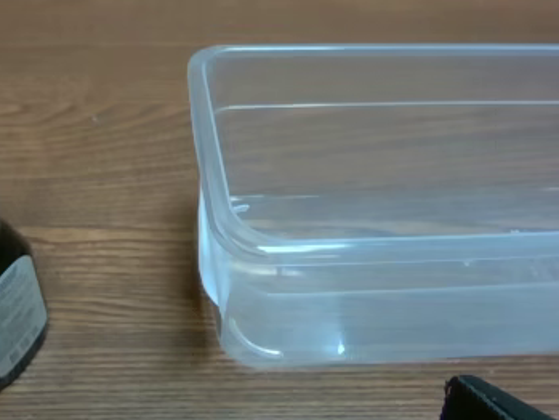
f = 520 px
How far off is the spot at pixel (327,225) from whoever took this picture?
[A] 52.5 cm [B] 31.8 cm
B
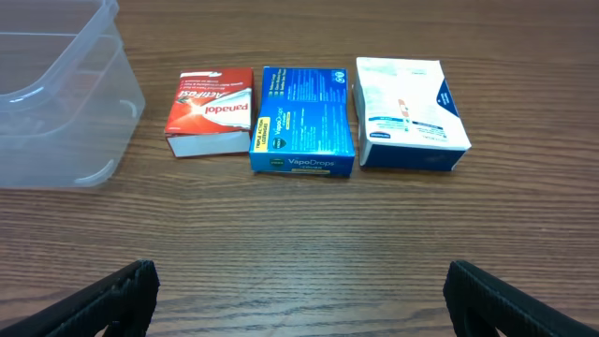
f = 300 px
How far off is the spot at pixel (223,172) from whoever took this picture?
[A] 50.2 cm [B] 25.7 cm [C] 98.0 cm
B
